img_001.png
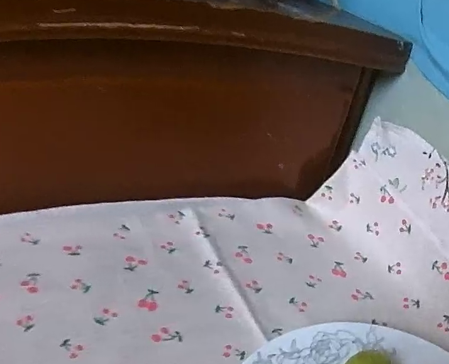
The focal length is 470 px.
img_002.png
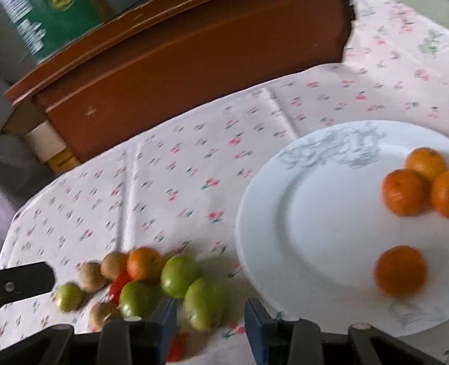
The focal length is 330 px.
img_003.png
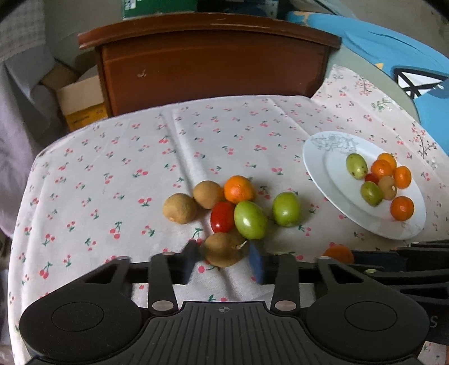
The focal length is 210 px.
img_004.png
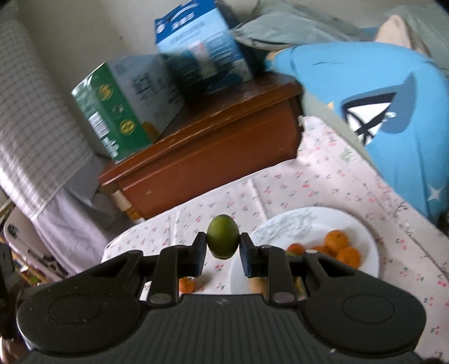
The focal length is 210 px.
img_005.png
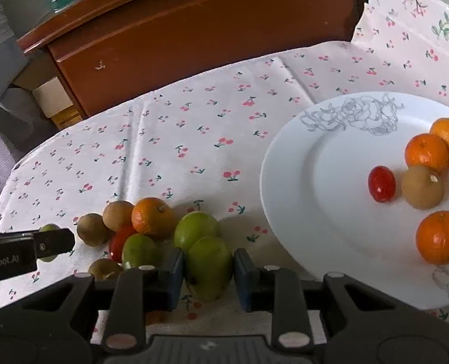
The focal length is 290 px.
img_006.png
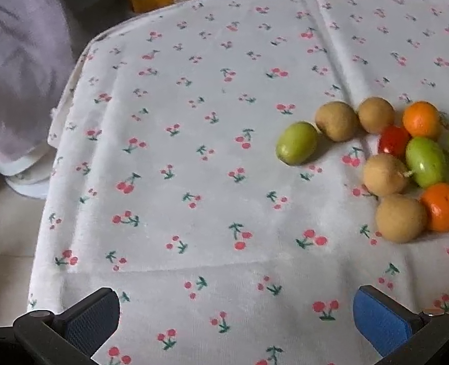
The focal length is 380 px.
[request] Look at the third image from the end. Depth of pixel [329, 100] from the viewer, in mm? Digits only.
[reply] 262
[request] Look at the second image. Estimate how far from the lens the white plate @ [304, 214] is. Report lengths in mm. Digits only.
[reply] 253
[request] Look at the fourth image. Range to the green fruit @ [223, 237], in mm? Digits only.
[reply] 131
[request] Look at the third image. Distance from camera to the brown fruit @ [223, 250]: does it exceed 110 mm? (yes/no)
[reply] yes
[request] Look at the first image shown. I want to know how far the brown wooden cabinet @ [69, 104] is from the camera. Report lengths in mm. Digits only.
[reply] 311
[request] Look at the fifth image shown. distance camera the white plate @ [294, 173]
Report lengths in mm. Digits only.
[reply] 215
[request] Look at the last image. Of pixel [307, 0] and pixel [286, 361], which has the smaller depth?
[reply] pixel [286, 361]
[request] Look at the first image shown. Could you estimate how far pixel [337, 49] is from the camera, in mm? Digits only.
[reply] 351
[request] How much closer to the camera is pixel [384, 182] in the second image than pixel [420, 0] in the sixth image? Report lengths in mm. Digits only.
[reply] 142
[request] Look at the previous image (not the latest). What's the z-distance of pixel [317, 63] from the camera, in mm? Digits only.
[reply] 340
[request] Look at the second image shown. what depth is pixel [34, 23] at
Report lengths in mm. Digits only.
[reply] 337
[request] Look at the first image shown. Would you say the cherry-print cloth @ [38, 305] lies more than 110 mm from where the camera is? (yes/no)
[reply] yes
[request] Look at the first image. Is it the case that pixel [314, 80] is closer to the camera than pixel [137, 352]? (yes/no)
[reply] no
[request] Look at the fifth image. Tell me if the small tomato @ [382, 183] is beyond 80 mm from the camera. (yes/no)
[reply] yes
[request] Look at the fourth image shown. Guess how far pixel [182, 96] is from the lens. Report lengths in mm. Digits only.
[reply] 632
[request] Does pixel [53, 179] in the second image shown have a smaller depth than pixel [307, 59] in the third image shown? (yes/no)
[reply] no
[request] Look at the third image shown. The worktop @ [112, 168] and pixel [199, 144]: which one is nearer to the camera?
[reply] worktop @ [112, 168]
